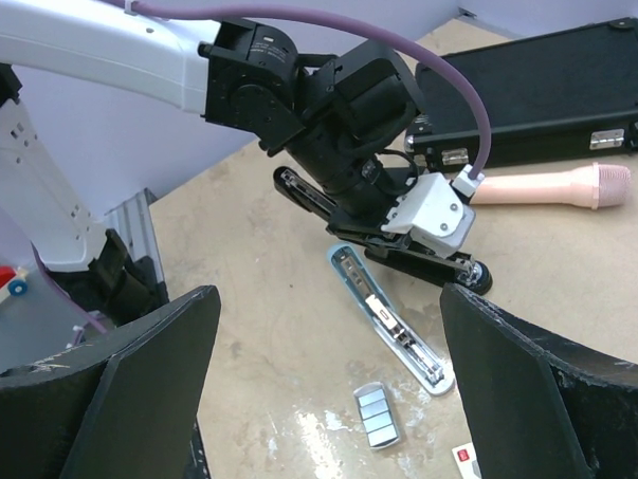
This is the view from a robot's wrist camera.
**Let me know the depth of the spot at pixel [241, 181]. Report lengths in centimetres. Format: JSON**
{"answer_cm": 73.4}

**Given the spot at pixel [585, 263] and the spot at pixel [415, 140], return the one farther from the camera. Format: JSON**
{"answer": "spot at pixel [415, 140]"}

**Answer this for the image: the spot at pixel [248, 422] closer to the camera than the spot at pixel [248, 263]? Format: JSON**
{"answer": true}

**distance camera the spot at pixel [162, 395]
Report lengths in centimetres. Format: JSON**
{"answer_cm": 10.1}

